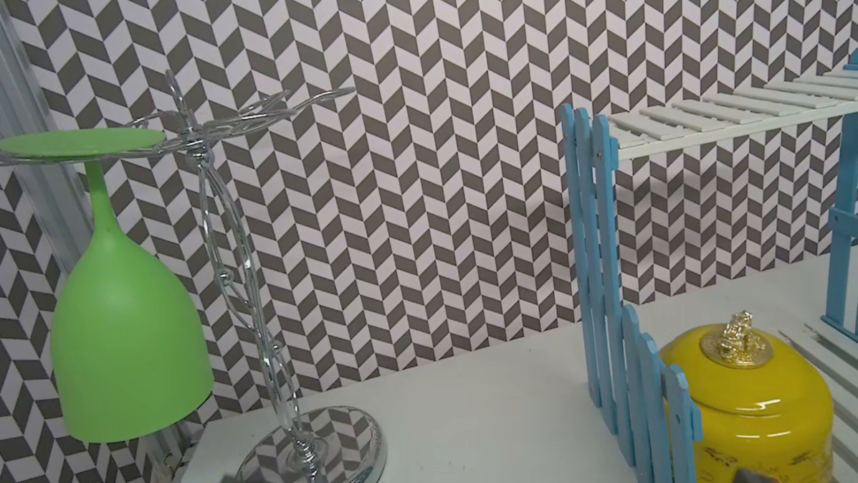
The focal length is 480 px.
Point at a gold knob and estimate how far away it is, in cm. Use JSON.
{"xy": [735, 346], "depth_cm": 35.9}
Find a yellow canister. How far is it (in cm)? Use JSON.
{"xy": [759, 391], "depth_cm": 34.1}
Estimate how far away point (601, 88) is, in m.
0.59
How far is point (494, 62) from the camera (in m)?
0.56
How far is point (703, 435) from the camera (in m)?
0.29
